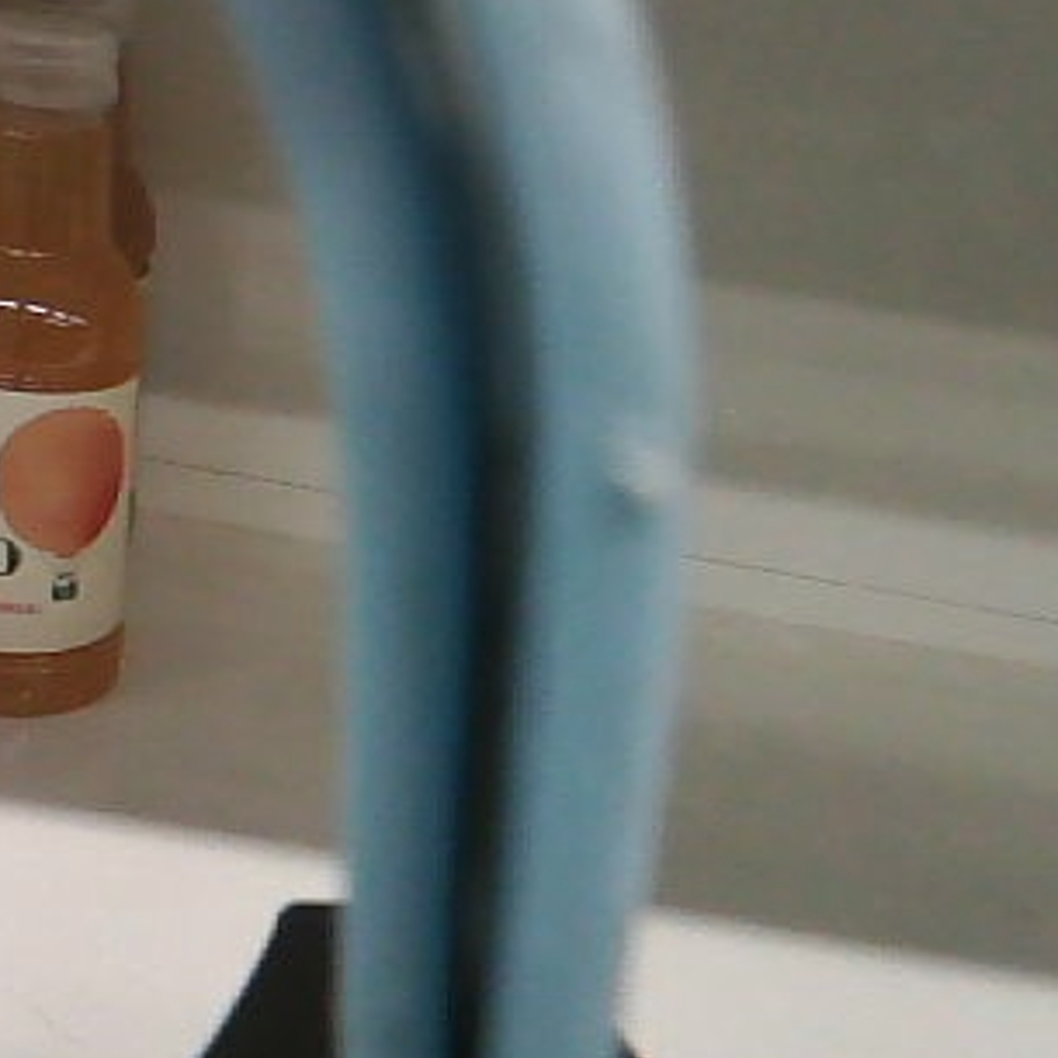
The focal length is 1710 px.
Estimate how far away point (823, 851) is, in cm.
54.7
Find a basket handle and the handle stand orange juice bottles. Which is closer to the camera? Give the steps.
Basket handle: at (494, 591), depth ≈ 7.1 cm
Handle stand orange juice bottles: at (22, 383), depth ≈ 49.5 cm
Comparison: 7.1 < 49.5
Closer to the camera: basket handle
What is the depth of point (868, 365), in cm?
64.4
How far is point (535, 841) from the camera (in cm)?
7.0
